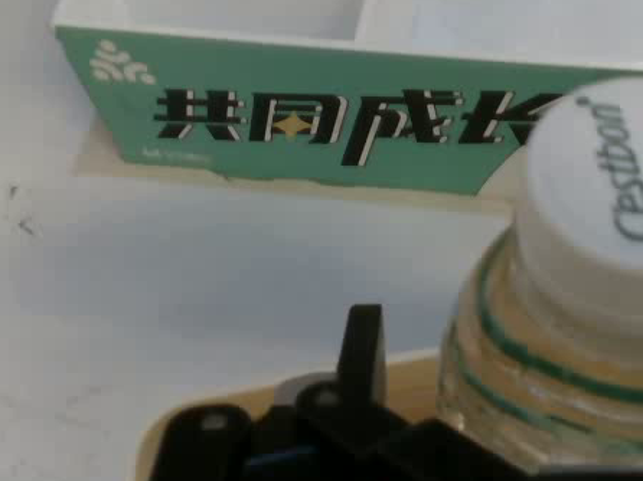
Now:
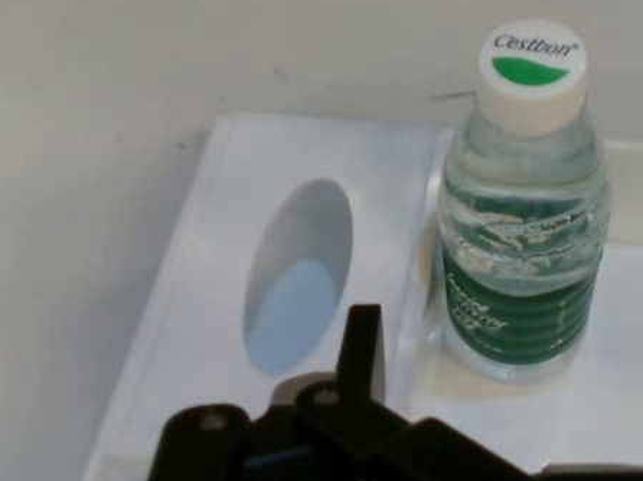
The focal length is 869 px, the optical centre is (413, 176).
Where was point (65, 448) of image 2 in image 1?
[59, 43]
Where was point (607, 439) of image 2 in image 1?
[589, 19]
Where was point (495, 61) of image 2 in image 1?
out of view
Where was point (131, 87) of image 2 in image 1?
out of view
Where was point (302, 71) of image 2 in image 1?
out of view
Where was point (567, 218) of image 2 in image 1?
out of view
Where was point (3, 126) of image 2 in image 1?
out of view
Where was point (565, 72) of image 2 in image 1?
out of view
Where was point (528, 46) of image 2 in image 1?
out of view
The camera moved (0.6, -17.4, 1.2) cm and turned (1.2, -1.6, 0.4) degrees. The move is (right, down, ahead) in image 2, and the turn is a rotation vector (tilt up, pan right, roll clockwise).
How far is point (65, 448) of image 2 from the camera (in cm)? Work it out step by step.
Match in image 1: (59, 43)
Lens distortion: small
Corrected for the turn = (59, 43) rotated by (-1.2, 1.6, -0.4) degrees = (87, 65)
Disparity in y = 65 − 448 = -383 px
Pixels from centre = 65 − 176 = -111 px
Depth = (focal length × move down − pixels from centre × move ahead) / disparity = (869 × (-17.4) − (-111) × 1.2) / (-383) = (-15120.6 − (-133.2)) / (-383) = -14987.4 / (-383) = 39.1 cm
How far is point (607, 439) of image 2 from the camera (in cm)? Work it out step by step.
Match in image 1: (589, 19)
Lens distortion: small
Corrected for the turn = (589, 19) rotated by (-1.2, 1.6, -0.4) degrees = (613, 36)
Disparity in y = 36 − 439 = -403 px
Pixels from centre = 36 − 176 = -140 px
Depth = (focal length × move down − pixels from centre × move ahead) / disparity = (869 × (-17.4) − (-140) × 1.2) / (-403) = (-15120.6 − (-168)) / (-403) = -14952.6 / (-403) = 37.1 cm
